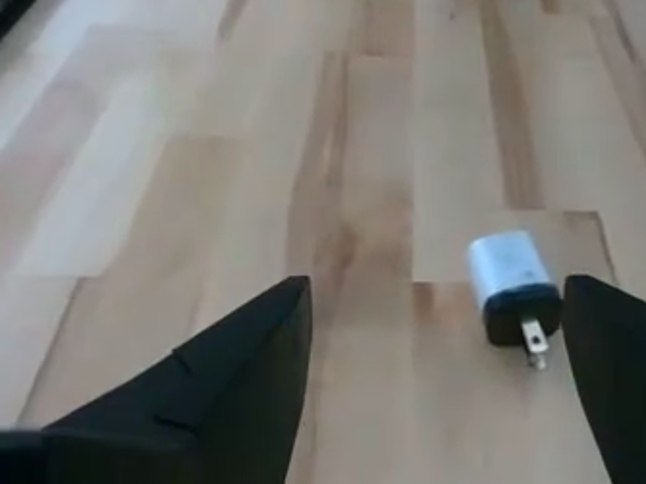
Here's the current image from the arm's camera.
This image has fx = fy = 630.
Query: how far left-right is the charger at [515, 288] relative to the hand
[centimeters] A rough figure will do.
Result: 4 cm to the right
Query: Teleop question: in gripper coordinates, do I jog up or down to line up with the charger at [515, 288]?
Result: down
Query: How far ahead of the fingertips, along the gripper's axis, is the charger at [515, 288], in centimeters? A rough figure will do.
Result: ~11 cm
